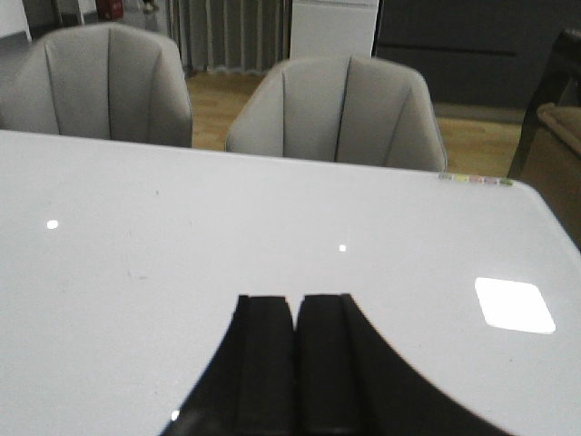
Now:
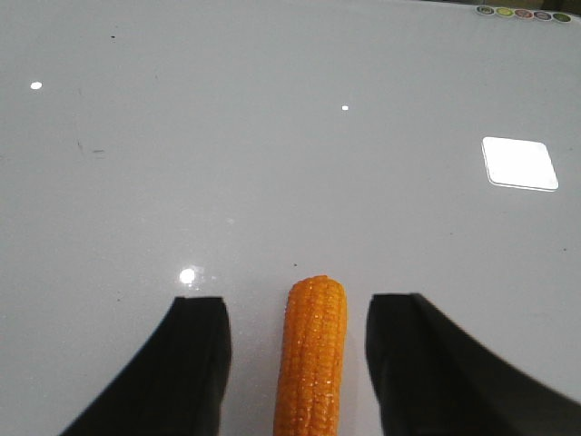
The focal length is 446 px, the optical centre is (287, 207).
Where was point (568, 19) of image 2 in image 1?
[511, 184]
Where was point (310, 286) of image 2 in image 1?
hidden
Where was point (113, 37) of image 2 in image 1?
[157, 192]
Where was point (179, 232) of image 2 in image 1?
[204, 341]
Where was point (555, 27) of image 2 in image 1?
[501, 190]
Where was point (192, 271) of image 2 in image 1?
hidden
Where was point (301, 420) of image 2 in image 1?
out of view
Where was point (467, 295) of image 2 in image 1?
hidden
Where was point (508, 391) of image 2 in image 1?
on the gripper
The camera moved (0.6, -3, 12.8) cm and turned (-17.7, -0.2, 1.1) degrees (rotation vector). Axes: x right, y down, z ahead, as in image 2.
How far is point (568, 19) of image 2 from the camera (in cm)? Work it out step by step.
Same point in image 1: (511, 184)
Lens distortion: small
Without the rotation = (511, 184) rotated by (17.7, 0.2, -1.1) degrees = (527, 34)
Disparity in x = 527 - 568 = -41 px
Pixels from centre = 527 - 287 = 240 px
Depth = (focal length · move right - pixels from centre · move ahead) / disparity = (446 · 0.6 - 240 · 12.8) / (-41) = (267.6 - 3072) / (-41) = -2804.4 / (-41) = 68.4 cm
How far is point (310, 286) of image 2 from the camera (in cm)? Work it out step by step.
Same point in image 1: hidden, so can't triangulate
Depth ≈ 31.8 cm
